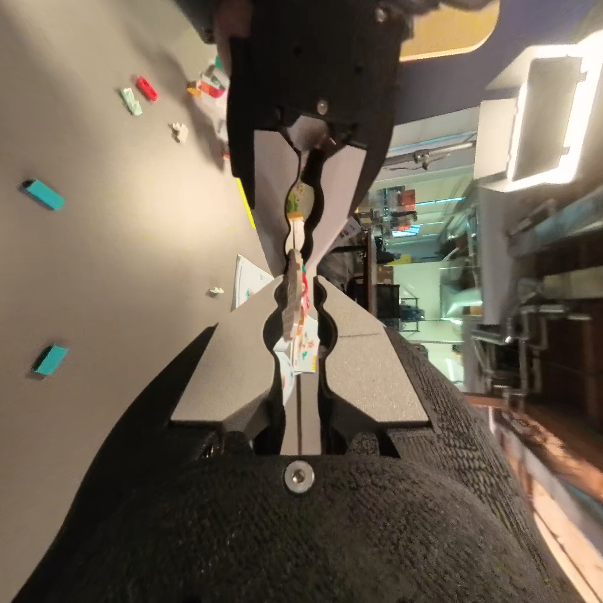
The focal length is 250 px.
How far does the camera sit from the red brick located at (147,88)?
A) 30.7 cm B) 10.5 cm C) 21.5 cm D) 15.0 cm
C)
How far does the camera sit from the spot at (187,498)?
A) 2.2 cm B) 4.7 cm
B)
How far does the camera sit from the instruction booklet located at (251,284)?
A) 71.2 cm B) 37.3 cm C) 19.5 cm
B)
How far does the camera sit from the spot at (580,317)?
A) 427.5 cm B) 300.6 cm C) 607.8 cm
B)
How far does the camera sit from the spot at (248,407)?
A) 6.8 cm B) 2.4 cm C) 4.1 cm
A)
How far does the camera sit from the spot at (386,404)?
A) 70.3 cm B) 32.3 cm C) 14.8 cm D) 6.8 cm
D)
